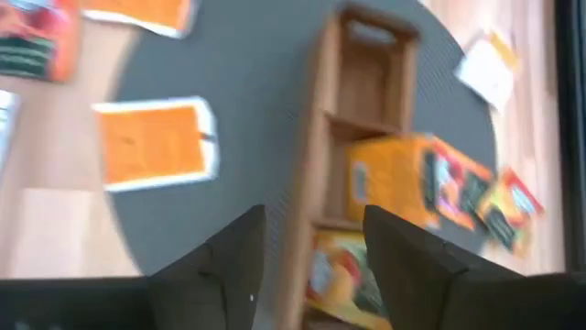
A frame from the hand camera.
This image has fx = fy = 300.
- In the camera view, is neither 'the gripper is left of the orange sachet located at column 389, row 179' nor 'the orange sachet located at column 389, row 179 is right of the gripper' false?
= yes
- For the longest reach from an image edge to the orange sachet located at column 389, row 179, should the arm enter from the right or left edge?
= left
